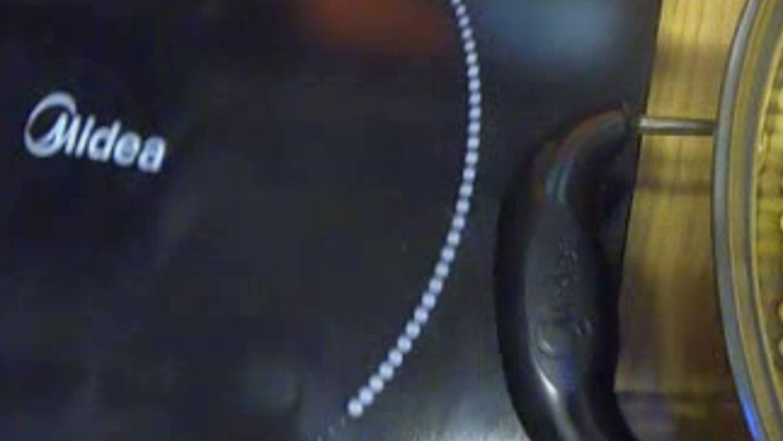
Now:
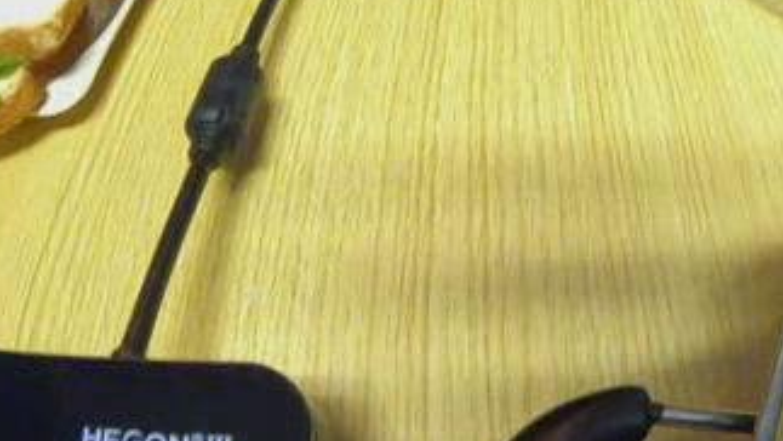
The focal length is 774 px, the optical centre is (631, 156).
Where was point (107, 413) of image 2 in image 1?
out of view
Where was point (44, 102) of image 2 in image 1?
out of view
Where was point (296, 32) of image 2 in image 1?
out of view
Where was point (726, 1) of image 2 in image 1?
out of view
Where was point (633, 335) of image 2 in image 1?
out of view
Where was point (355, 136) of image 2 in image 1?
out of view
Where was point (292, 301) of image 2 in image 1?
out of view
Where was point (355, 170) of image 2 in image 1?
out of view
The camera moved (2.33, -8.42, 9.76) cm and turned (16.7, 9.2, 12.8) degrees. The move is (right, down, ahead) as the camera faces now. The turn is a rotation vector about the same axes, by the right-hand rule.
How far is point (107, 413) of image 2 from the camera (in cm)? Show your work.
Same point in image 1: out of view, so can't triangulate
Depth by eye ≈ 11.7 cm
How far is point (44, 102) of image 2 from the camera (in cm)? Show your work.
Same point in image 1: out of view, so can't triangulate
Depth by eye ≈ 21.4 cm
